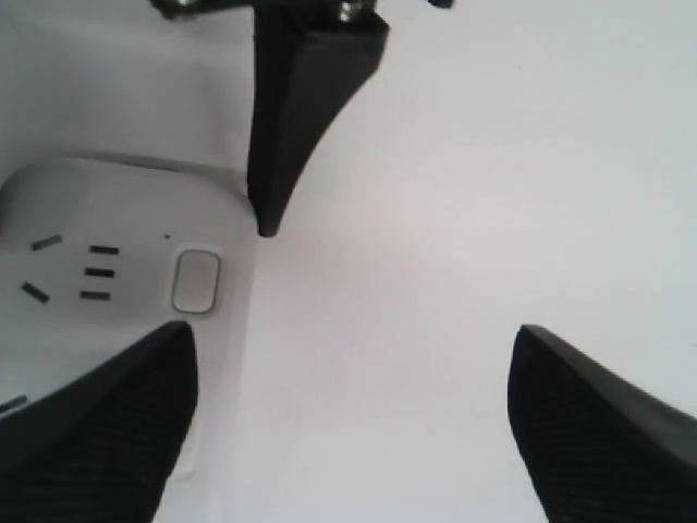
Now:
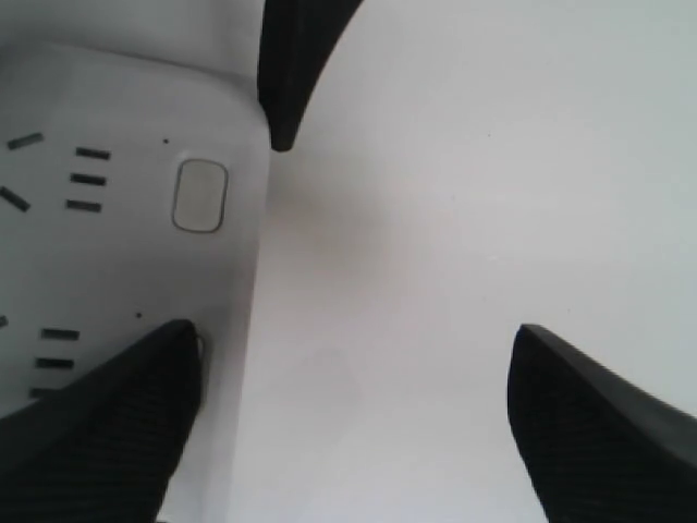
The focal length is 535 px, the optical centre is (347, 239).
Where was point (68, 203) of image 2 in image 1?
[82, 293]
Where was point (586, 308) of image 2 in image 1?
hidden
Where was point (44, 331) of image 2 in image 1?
hidden
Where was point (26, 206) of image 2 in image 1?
[46, 298]
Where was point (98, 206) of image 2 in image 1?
[108, 295]
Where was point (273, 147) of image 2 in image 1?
[261, 235]
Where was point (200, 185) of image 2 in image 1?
[196, 272]
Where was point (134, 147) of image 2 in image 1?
[139, 243]
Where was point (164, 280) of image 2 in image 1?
hidden
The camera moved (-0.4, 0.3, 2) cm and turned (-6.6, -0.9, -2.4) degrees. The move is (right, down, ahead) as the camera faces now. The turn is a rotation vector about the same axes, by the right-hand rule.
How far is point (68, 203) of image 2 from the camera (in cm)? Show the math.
In image 1: (82, 293)
Lens distortion: small
Without the rotation = (82, 293) rotated by (6.6, 0.9, 2.4) degrees = (93, 220)
Parallax in x = 93 - 68 = 25 px
Pixels from centre = 93 - 347 = -254 px
Depth = (focal length * move right - pixels from centre * move ahead) / parallax = (535 * (-0.4) - (-254) * 2) / 25 = (-214 - (-508)) / 25 = 294 / 25 = 11.8 cm
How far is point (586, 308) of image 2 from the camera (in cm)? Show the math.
In image 1: hidden, so can't triangulate
Depth by eye ~ 17.4 cm
